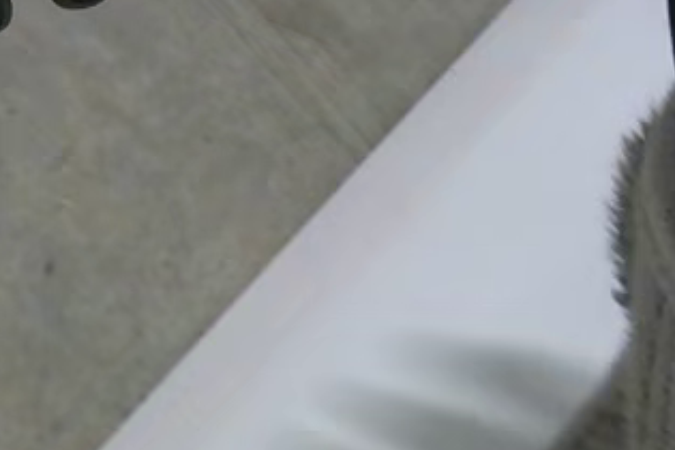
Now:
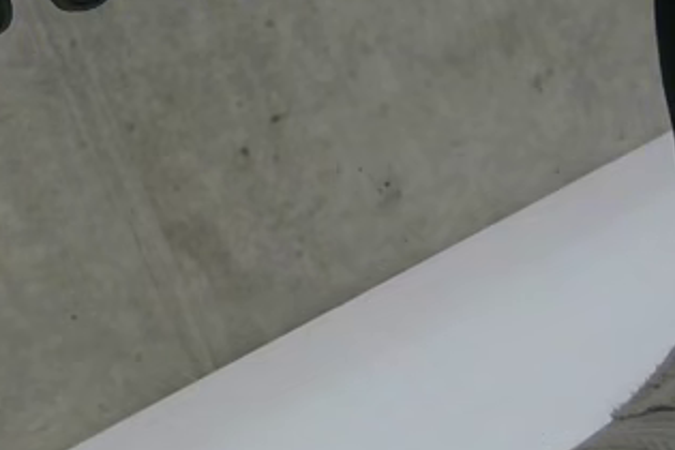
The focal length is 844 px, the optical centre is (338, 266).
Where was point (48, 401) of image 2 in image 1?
[215, 236]
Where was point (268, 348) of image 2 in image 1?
[420, 106]
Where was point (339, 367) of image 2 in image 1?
[523, 74]
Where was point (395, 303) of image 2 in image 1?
[542, 5]
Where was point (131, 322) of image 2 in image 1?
[268, 125]
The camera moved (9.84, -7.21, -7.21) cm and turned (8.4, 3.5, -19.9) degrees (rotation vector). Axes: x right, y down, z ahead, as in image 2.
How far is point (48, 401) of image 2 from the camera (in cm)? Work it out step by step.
In image 1: (215, 236)
Lens distortion: small
With the camera's turn undone = (215, 236) rotated by (-8.4, -3.5, 19.9) degrees = (159, 308)
Shift in x = 159 - 48 = 111 px
Pixels from centre = 159 - 338 = -179 px
Depth = (focal length × move right - pixels from centre × move ahead) / shift = (844 × 9.84 - (-179) × (-7.21)) / 111 = (8304.96 - 1290.59) / 111 = 7014.37 / 111 = 63.2 cm
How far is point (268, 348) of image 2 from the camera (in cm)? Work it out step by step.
In image 1: (420, 106)
Lens distortion: small
With the camera's turn undone = (420, 106) rotated by (-8.4, -3.5, 19.9) degrees = (396, 257)
Shift in x = 396 - 268 = 128 px
Pixels from centre = 396 - 338 = 58 px
Depth = (focal length × move right - pixels from centre × move ahead) / shift = (844 × 9.84 - 58 × (-7.21)) / 128 = (8304.96 - (-418.18)) / 128 = 8723.14 / 128 = 68.1 cm
